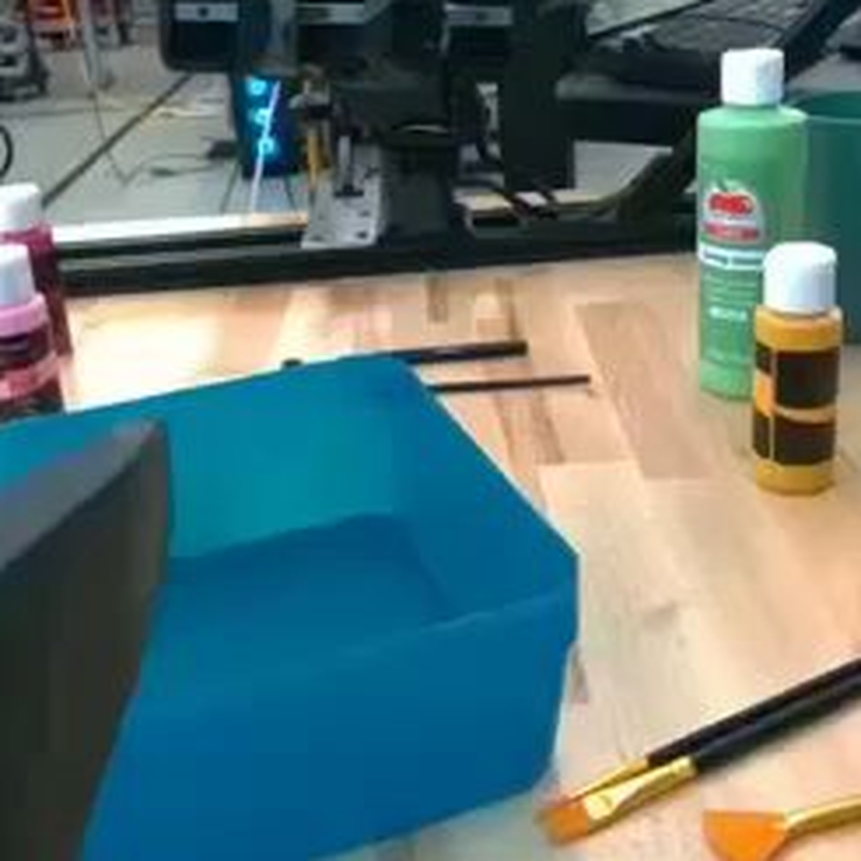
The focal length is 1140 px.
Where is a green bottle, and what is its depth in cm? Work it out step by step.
Pixel: (750, 159)
Endpoints: (698, 224), (799, 224)
Size in the image = 799 - 698 = 101 px
Real size ~ 4.5 cm
Distance = focal length * real size / size in the image = 1140 * 4.5 / 101 = 50.8 cm
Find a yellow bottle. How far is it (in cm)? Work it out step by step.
Pixel: (796, 316)
Endpoints: (798, 243), (798, 491)
Size in the image = 491 - 243 = 248 px
Real size ~ 10.1 cm
Distance = focal length * real size / size in the image = 1140 * 10.1 / 248 = 46.4 cm
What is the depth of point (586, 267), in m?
0.679
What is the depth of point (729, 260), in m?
0.523
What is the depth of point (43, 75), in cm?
402.2
